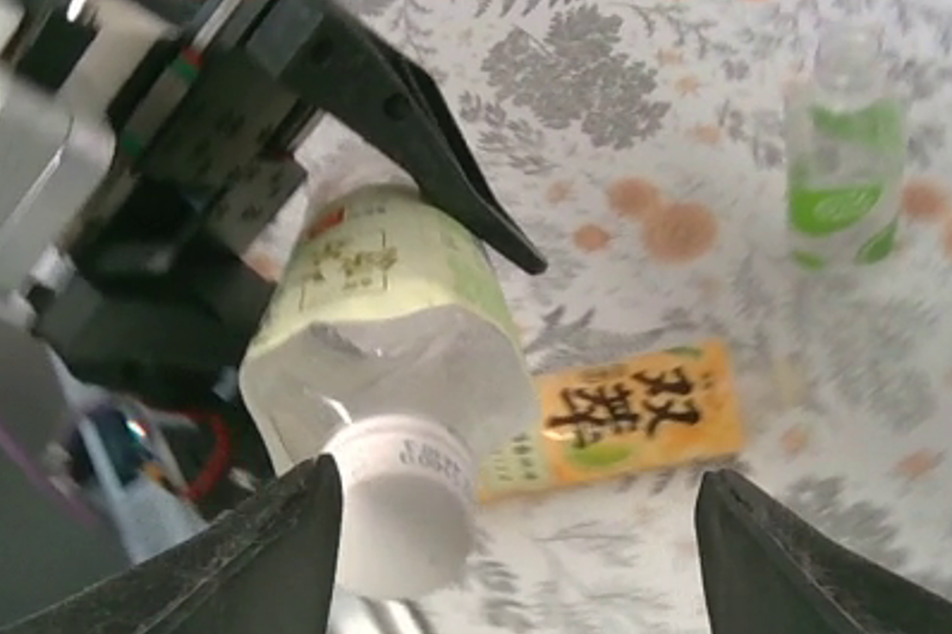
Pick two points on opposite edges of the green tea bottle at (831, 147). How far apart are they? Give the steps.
Real span ≈ 5.5 cm
Opposite edges: (788, 147), (905, 147)
Span in pixels = 905 - 788 = 117 px
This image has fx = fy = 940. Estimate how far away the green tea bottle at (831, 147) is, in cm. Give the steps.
Distance = focal length * real span / span in pixels = 940 * 5.5 / 117 = 44.2 cm
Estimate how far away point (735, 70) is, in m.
0.634
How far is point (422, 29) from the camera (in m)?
0.726
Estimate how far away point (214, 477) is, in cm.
56.9
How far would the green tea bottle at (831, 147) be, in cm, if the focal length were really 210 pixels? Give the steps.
Distance = focal length * real span / span in pixels = 210 * 5.5 / 117 = 9.9 cm
